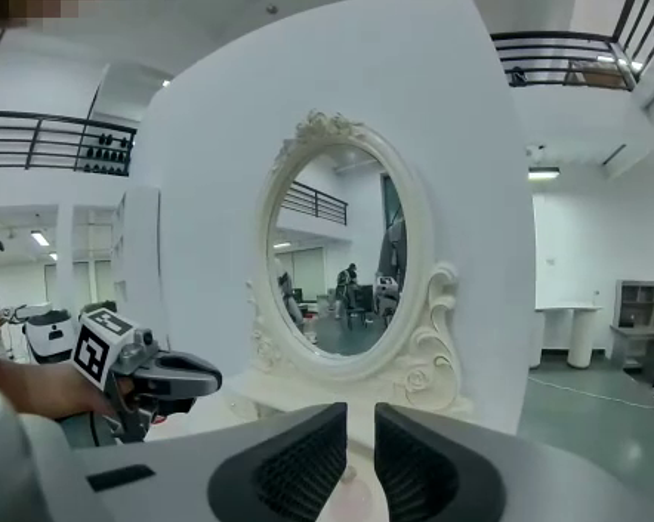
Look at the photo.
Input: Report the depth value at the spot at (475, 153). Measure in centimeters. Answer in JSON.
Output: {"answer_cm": 36.4}
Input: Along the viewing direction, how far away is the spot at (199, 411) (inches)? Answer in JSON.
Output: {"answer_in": 23.4}
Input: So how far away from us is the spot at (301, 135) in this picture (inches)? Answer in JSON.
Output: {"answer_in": 22.7}
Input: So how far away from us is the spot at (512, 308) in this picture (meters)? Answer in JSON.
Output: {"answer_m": 0.317}
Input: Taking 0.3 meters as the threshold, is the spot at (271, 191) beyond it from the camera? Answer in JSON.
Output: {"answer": true}
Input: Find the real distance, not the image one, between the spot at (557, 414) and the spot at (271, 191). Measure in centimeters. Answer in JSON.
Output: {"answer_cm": 240.3}
